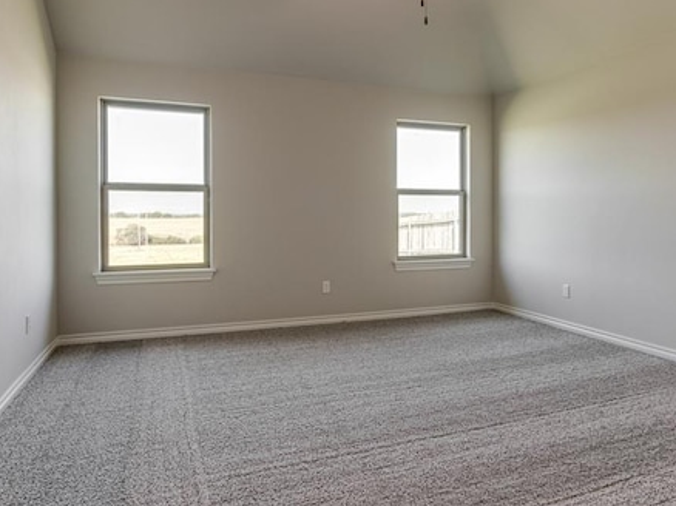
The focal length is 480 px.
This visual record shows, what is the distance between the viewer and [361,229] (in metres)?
5.16

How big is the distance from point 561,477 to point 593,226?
2863 mm

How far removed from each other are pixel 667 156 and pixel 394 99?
2.72 metres

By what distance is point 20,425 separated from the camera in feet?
9.36

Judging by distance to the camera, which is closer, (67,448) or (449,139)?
(67,448)

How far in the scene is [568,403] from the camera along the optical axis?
112 inches

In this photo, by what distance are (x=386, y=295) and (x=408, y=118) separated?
1967mm

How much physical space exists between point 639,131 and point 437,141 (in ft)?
7.33

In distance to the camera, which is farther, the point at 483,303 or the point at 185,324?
the point at 483,303

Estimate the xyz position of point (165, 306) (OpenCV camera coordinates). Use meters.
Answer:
(-1.55, 0.47, 4.70)

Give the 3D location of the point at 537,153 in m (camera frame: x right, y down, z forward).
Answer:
(2.12, -1.06, 4.87)

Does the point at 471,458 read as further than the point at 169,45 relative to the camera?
No

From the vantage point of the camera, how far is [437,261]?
5416mm

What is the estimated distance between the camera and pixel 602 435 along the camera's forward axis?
2.41 metres

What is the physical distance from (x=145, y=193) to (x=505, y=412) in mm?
3638

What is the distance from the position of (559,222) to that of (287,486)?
3.71 meters

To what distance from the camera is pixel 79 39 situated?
4.15 metres

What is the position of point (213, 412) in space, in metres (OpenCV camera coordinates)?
(-0.69, 0.90, 2.95)

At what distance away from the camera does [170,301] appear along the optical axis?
471 centimetres

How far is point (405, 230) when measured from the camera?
5405 mm

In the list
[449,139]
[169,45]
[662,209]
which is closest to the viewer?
[662,209]

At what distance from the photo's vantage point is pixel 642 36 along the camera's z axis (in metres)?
3.55

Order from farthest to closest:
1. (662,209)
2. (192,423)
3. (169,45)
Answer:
(169,45) → (662,209) → (192,423)
